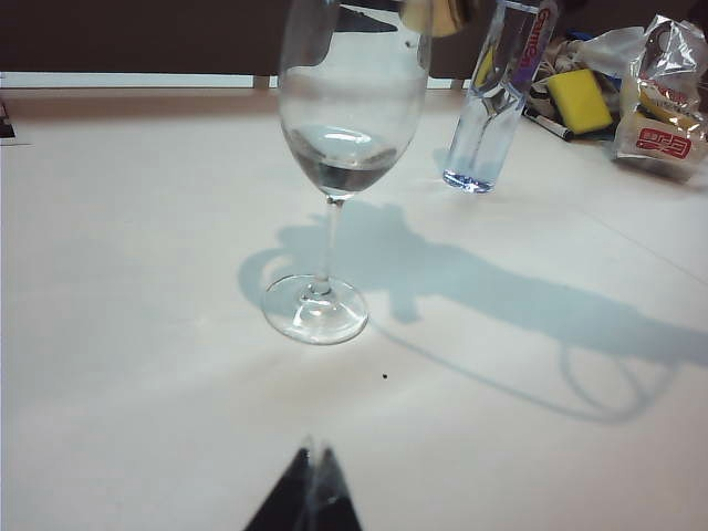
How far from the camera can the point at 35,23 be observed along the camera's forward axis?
1.718 feet

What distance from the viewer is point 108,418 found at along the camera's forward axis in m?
0.250

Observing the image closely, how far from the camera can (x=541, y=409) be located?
309 mm

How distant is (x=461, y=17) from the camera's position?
1.040 ft

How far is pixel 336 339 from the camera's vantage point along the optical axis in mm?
323

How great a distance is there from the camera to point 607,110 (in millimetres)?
808

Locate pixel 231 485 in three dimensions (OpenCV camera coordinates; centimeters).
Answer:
(-6.1, 10.1, 23.3)

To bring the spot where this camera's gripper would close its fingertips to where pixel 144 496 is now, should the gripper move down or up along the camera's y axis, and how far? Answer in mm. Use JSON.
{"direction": "down", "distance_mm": 63}

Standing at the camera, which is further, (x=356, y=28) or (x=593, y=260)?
(x=593, y=260)

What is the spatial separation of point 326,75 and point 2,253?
257 mm

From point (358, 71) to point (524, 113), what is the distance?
0.720 m

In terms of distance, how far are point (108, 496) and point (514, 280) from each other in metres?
0.329

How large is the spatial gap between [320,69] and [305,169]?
2.12 inches

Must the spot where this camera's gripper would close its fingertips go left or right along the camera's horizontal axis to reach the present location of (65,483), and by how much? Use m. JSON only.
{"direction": "left", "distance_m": 0.121}

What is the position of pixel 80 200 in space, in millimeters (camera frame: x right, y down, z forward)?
(-225, -53, 402)

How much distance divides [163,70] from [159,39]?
3.7 centimetres

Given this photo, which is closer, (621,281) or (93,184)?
(93,184)

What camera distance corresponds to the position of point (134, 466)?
0.232 m

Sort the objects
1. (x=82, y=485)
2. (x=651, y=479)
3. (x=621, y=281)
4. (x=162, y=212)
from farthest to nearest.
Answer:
(x=621, y=281) → (x=162, y=212) → (x=651, y=479) → (x=82, y=485)

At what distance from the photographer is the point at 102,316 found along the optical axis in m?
0.304

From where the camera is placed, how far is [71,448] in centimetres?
23.3

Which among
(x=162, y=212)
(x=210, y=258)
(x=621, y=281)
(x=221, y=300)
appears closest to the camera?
(x=221, y=300)

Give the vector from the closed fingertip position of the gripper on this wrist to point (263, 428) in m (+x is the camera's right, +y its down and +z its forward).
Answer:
(-0.042, 0.046, 0.166)

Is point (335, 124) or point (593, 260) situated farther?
point (593, 260)

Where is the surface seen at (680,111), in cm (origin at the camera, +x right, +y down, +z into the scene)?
(44.7, -21.9, 70.9)

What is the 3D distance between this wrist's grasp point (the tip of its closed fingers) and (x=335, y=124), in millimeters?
183

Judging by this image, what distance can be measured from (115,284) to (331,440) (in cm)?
17.9
